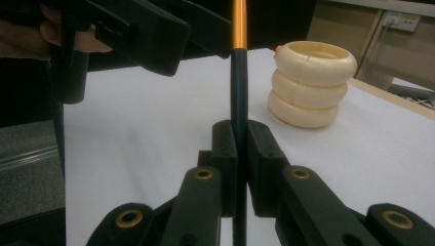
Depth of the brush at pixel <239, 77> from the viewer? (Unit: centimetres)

The depth is 8.9 centimetres.

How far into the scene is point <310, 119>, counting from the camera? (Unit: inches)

11.8 inches or so.

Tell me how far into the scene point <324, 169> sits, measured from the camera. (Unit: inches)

I'd say 9.9 inches.

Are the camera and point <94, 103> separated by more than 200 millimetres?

Yes

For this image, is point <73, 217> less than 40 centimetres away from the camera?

Yes

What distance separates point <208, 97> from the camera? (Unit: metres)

About 0.369 metres.

